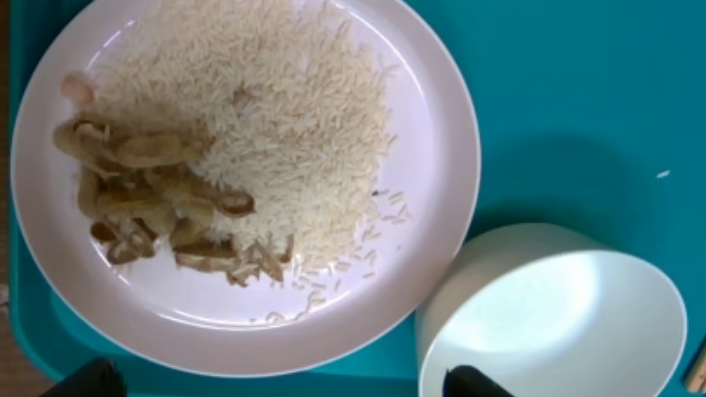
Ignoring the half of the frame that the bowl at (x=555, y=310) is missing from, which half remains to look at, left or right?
right
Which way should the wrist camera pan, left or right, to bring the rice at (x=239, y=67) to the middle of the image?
left
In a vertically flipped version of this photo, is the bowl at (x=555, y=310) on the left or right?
right
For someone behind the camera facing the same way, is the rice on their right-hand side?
no
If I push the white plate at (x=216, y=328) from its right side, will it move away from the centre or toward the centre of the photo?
away from the centre
